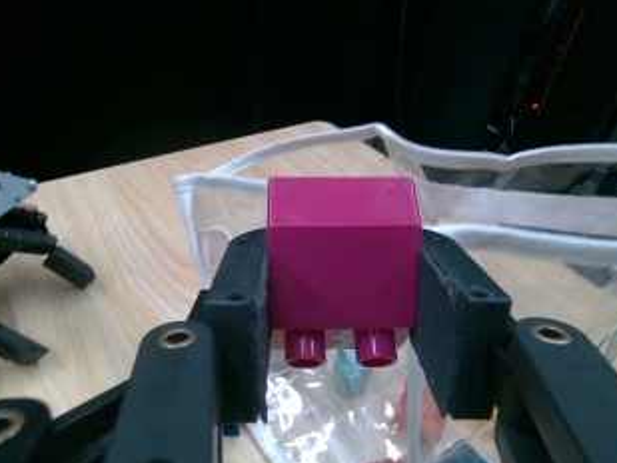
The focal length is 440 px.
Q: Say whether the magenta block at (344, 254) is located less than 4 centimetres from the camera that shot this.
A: No.
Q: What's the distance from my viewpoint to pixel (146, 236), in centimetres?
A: Roughly 44.4 centimetres.
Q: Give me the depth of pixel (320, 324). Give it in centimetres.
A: Roughly 8.5 centimetres.
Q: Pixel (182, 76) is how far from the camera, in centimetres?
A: Roughly 136.6 centimetres.
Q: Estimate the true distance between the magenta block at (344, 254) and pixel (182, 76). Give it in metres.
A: Roughly 1.434 metres.
